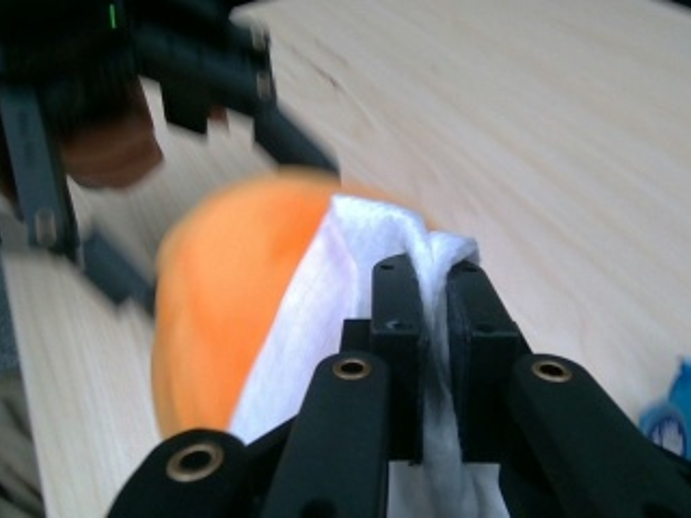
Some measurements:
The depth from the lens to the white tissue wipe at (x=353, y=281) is 116 millimeters.
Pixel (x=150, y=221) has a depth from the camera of 312 millimeters.
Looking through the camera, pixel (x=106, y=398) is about 234 millimeters away.
